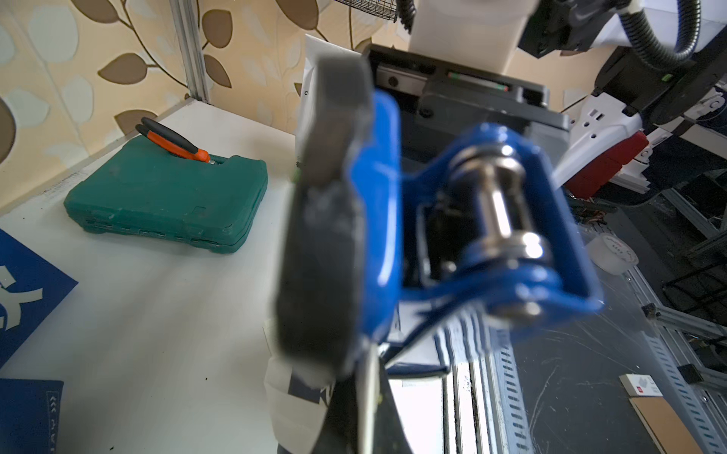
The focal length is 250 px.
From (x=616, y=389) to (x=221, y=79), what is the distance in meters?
1.098

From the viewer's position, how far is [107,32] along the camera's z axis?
0.475 m

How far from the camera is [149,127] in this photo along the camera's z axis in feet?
1.354

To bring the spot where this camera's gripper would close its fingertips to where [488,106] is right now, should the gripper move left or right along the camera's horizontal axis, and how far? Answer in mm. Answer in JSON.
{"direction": "right", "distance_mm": 63}

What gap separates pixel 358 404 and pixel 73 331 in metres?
0.439

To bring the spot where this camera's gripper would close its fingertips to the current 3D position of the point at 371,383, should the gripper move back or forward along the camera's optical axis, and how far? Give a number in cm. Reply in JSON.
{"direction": "back", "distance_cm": 2.7}

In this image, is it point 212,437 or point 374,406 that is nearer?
point 374,406

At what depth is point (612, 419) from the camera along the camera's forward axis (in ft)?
1.335

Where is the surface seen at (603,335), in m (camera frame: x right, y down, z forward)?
(0.489, 0.207, 0.513)

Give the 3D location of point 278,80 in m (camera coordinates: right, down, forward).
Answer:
(-0.229, -0.371, 0.686)

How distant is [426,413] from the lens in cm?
35.2

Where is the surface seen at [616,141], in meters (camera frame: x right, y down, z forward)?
(0.361, -0.113, 0.359)

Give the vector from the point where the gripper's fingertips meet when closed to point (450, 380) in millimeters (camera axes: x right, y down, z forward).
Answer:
(134, 169, 292)

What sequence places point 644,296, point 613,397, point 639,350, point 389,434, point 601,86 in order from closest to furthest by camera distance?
point 389,434 < point 601,86 < point 613,397 < point 639,350 < point 644,296

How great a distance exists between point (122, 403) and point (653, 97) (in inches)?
28.13

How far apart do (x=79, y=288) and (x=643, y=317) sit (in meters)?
1.051

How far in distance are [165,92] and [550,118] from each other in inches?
32.13

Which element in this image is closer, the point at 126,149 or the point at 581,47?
the point at 581,47

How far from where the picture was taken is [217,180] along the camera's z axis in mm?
448

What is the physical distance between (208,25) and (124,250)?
56.1 cm

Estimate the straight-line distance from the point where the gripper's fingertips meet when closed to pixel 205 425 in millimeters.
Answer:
310

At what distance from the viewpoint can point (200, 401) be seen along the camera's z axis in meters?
0.300

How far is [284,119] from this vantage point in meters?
0.752

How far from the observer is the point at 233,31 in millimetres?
630

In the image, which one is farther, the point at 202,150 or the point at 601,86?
the point at 202,150

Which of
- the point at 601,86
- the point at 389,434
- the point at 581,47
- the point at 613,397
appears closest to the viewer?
the point at 389,434

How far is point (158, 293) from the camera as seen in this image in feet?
1.186
